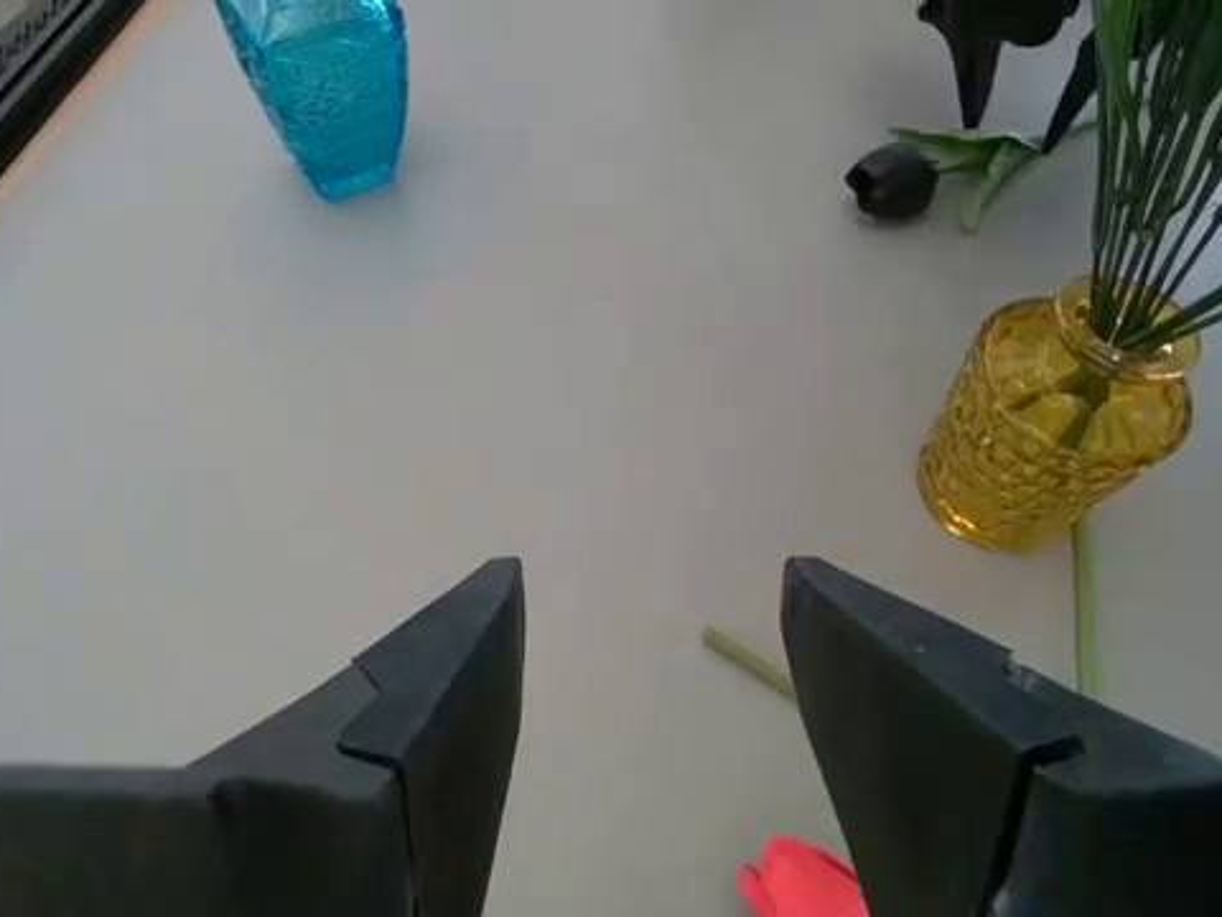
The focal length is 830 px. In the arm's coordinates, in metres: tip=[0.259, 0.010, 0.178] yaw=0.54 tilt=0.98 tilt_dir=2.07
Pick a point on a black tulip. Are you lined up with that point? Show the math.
Black tulip: pixel (892, 179)
Going straight down, the gripper lands at: (583, 871)
Gap right in the picture ~ 0.156 m
Gap up in the picture ~ 0.316 m
Picture right, in the arm's axes = (cos(yaw), sin(yaw)) = (cos(0.54), sin(0.54)) = (0.858, 0.514)
Picture up, in the arm's axes = (-sin(yaw), cos(yaw)) = (-0.514, 0.858)
Move = gap right * picture right + gap up * picture up = 0.156 * (0.858, 0.514) + 0.316 * (-0.514, 0.858) = (-0.029, 0.351) m
Goal = tip + move = (0.259, 0.010) + (-0.029, 0.351) = (0.230, 0.361) m
Distance to move = sqrt((-0.029)**2 + 0.351**2) = 0.352 m
Lined up (within 0.02 m)? 0.352 >= 0.02, so no
